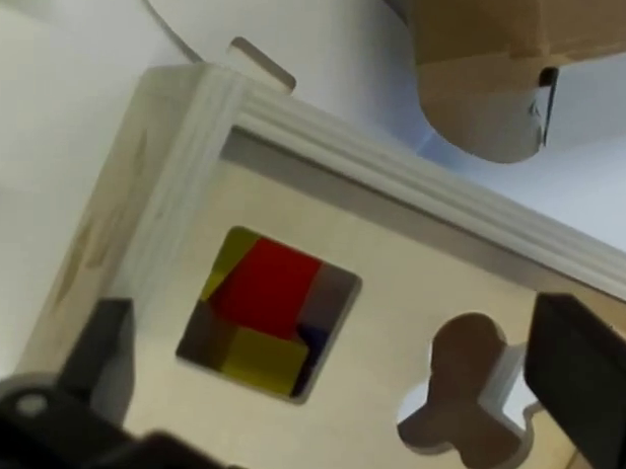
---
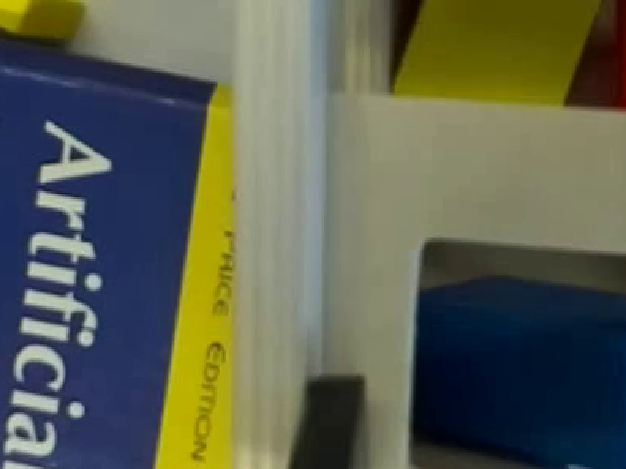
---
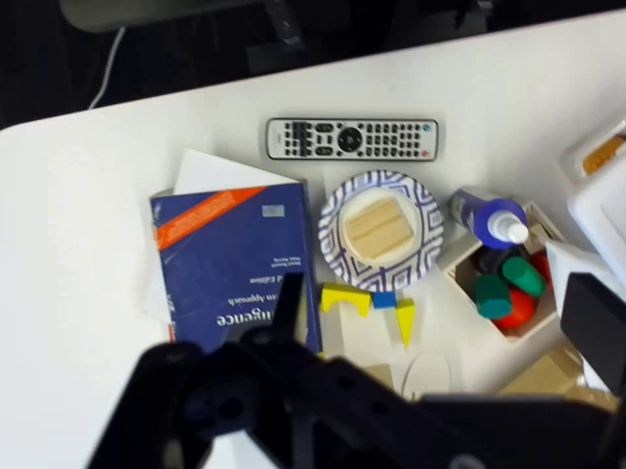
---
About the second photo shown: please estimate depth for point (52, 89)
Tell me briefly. It's about 9.9 in away.
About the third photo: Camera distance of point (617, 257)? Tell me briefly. Looks like 17.3 in.
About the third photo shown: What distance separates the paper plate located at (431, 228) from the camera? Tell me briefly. That's 22.6 in.
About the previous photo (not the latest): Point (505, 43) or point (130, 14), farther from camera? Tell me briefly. My answer is point (130, 14).
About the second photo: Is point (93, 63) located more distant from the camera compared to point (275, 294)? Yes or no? Yes.
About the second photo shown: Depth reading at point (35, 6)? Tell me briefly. I'd estimate 10.7 in.
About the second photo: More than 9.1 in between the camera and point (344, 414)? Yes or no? No.
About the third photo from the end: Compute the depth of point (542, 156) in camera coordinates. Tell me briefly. Looks like 13.0 in.
